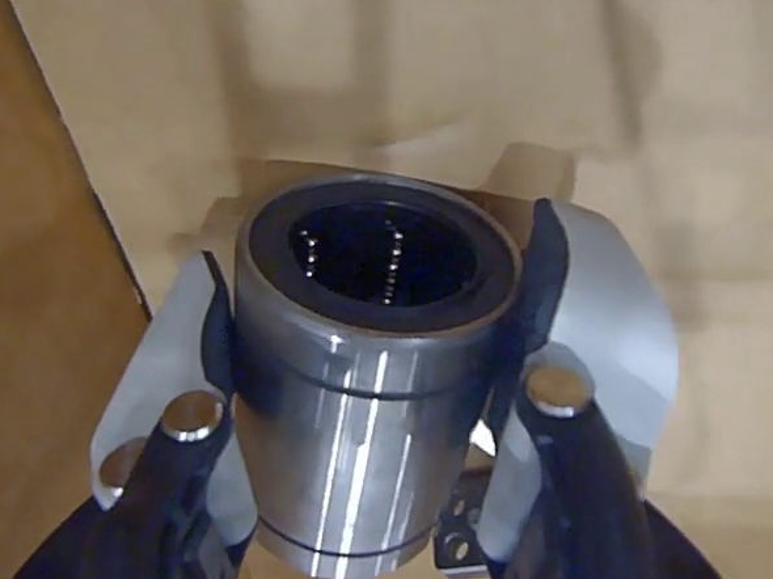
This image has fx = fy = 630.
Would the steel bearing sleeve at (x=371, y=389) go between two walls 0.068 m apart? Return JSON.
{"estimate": true}
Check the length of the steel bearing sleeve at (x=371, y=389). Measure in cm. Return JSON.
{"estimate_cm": 8}
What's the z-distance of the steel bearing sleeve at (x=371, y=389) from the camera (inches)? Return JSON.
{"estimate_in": 4}
